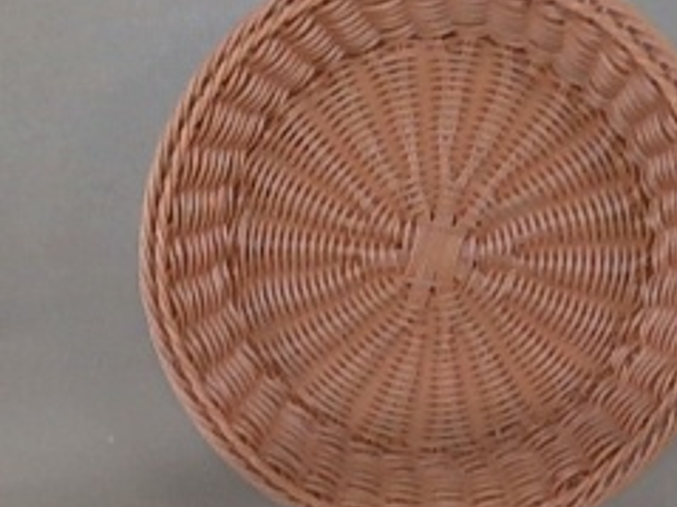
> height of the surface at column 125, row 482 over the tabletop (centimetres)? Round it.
0 cm.
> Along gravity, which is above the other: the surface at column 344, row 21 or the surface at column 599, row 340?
The surface at column 344, row 21.
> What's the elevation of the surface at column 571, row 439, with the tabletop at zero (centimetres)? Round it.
3 cm.
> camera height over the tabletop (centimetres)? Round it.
59 cm.
